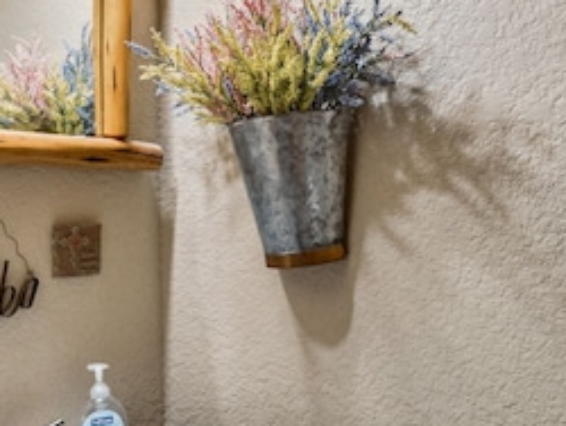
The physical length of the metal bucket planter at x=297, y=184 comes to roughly twenty-one centimetres.
